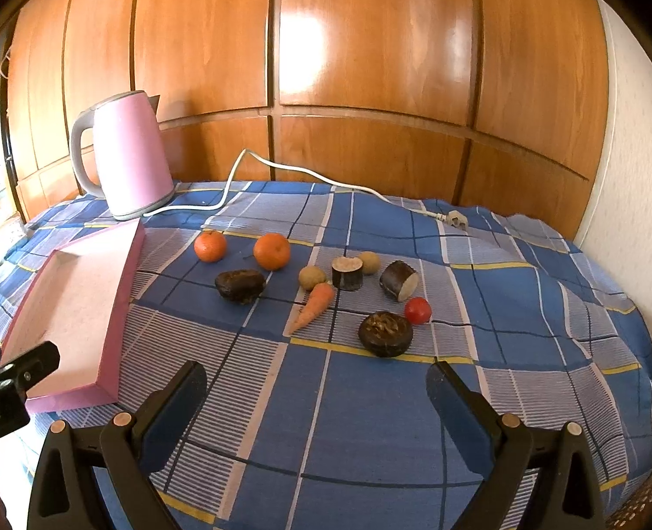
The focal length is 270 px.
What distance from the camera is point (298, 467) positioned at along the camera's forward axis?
12.8cm

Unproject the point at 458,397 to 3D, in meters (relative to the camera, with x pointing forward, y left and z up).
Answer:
(0.074, -0.045, -0.044)

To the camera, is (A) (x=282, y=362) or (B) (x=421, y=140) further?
(B) (x=421, y=140)

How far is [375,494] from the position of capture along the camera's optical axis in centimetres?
11.4

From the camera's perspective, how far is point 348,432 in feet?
0.498

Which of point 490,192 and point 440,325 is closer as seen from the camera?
point 440,325

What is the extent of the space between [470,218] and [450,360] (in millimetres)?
346

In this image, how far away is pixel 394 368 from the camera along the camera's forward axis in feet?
0.649

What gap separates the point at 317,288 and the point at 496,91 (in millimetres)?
507

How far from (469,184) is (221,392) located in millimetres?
555

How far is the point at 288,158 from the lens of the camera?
0.516 meters

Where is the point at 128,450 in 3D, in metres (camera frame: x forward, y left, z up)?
(0.042, 0.051, -0.047)

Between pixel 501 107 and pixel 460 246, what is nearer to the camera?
pixel 460 246

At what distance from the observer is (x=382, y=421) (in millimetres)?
159

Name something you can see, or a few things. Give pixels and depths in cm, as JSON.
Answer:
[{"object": "desk", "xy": [364, 415], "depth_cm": 16.3}]

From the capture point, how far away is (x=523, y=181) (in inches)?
17.50

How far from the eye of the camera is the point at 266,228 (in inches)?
14.56

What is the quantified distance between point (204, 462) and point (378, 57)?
1.922 feet
